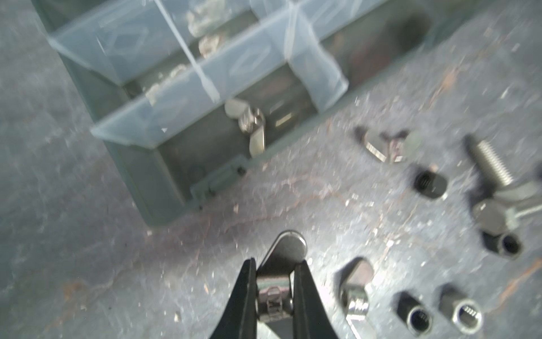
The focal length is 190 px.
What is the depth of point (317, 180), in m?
0.170
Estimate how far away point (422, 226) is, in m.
0.167
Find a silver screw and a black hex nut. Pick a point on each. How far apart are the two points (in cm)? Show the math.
Silver screw: pixel (494, 168), depth ≈ 15.9 cm
Black hex nut: pixel (430, 184), depth ≈ 15.3 cm
Difference across the image ≈ 6.1 cm
Depth difference = 15.9 − 15.3 = 0.6 cm
Straight-line distance = √(difference across the image² + depth difference²) = √(6.1² + 0.6²) = 6.1 cm
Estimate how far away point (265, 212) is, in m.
0.166
